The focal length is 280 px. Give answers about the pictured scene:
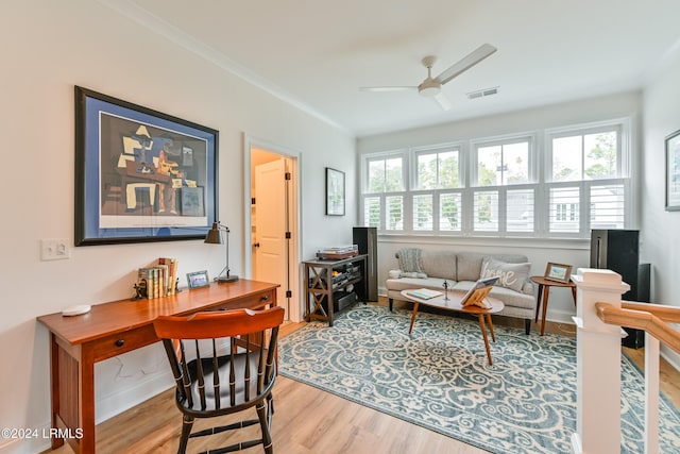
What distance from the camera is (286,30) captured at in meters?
2.25

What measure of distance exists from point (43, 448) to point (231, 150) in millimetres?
2405

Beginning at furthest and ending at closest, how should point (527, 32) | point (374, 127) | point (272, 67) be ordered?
point (374, 127)
point (272, 67)
point (527, 32)

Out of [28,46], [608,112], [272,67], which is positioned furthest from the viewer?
[608,112]

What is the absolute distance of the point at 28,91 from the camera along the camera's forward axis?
1577mm

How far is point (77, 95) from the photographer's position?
1.74 m

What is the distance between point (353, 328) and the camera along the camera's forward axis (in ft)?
11.1

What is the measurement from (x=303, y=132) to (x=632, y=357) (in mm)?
4255

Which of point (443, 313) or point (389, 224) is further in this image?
point (389, 224)

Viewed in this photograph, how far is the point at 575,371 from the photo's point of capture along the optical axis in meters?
2.39

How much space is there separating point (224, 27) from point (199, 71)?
462 mm

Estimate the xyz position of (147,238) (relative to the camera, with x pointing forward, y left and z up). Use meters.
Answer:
(2.08, 1.43, -0.09)

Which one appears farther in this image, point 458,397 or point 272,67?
point 272,67

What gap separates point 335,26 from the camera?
221 cm

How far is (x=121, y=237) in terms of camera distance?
194 cm

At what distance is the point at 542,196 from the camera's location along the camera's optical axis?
3.75 metres

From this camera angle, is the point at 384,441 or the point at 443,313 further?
the point at 443,313

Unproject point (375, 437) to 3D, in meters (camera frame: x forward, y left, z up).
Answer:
(1.72, -0.22, -1.29)

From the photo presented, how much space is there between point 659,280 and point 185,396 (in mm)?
4242

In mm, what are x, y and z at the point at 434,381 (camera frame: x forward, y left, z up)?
(2273, -765, -1254)

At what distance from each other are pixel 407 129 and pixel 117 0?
383cm

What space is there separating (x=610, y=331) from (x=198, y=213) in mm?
2726

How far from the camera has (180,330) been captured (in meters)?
1.25
